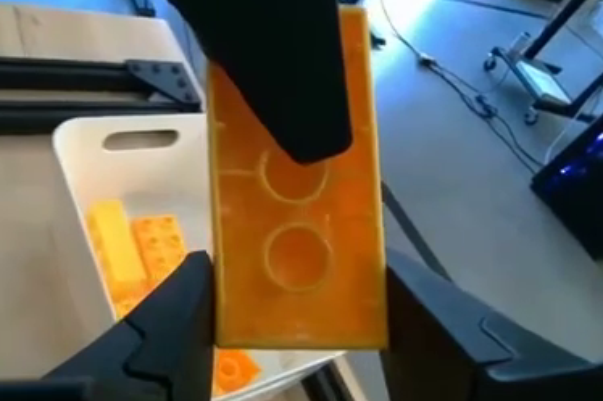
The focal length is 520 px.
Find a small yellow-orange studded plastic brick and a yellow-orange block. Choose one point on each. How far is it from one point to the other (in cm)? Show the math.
Small yellow-orange studded plastic brick: at (294, 213), depth ≈ 9.5 cm
Yellow-orange block: at (115, 252), depth ≈ 33.5 cm
Difference in the image plane ≈ 9.8 cm
Depth difference = 33.5 − 9.5 = 24.0 cm
Straight-line distance = √(difference in the image plane² + depth difference²) = √(9.8² + 24.0²) = 25.9 cm
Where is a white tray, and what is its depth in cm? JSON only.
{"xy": [152, 174], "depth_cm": 40.2}
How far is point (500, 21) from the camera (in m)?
4.24
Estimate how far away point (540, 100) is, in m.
3.02
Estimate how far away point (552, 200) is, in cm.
251.4
